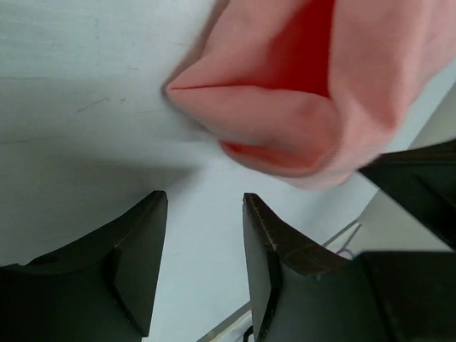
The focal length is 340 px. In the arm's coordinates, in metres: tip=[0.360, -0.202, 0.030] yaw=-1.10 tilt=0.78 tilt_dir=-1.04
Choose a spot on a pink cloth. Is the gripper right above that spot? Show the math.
Pink cloth: pixel (321, 52)
Where the gripper would land: (179, 178)
Offset right in the picture ~ 0.049 m
Offset up in the picture ~ 0.058 m
Picture right, in the arm's axes = (cos(yaw), sin(yaw)) = (cos(-1.10), sin(-1.10)) = (0.454, -0.891)
Picture up, in the arm's axes = (-sin(yaw), cos(yaw)) = (0.891, 0.454)
Move = offset right * picture right + offset up * picture up = 0.049 * (0.454, -0.891) + 0.058 * (0.891, 0.454) = (0.074, -0.017) m
Goal = tip + move = (0.360, -0.202) + (0.074, -0.017) = (0.434, -0.219) m
Distance to move = sqrt(0.074**2 + (-0.017)**2) = 0.076 m
Lined up (within 0.02 m)? 0.076 >= 0.02, so no
